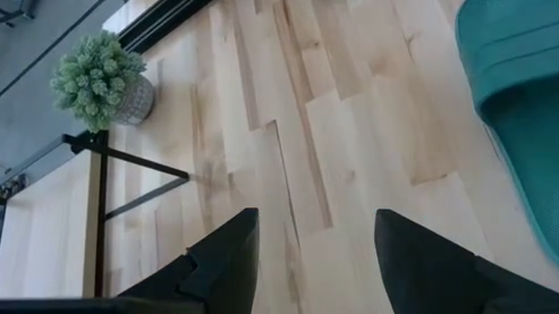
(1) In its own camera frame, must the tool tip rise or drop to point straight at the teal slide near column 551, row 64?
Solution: Up.
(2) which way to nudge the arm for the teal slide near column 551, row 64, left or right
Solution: Right.
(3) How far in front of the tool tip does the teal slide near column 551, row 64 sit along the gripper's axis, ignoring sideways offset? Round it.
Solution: 17 cm.
